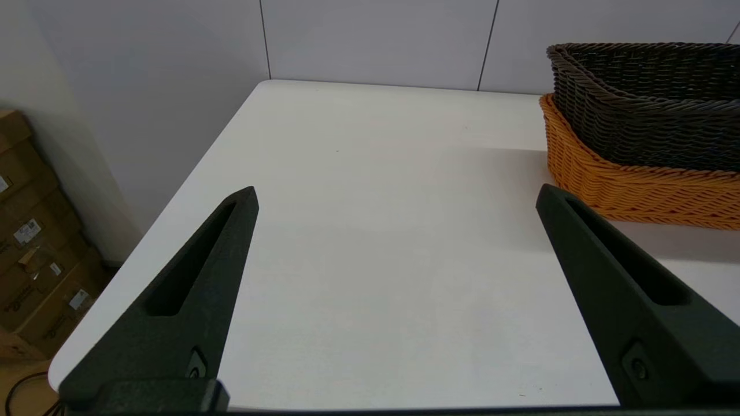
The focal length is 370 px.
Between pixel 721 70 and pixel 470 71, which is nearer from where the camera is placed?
pixel 721 70

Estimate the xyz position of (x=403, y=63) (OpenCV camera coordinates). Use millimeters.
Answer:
(50, -274, 681)

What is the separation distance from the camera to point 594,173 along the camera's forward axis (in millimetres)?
391

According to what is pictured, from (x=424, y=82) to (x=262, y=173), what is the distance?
0.384 m

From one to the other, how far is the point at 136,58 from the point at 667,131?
80.8 centimetres

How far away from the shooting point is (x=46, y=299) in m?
0.958

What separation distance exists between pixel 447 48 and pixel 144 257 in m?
0.575

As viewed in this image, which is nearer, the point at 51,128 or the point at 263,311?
the point at 263,311

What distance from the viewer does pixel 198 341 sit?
3.05 inches

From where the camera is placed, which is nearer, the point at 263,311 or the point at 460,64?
the point at 263,311

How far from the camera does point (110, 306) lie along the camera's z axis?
0.317m

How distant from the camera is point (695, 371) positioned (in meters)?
0.066

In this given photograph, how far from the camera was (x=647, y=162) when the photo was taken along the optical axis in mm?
396

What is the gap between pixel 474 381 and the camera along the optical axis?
295 millimetres

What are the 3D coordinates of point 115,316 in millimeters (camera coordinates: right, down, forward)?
(-218, 87, 309)

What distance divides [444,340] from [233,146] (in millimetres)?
382

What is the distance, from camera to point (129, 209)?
3.040 feet
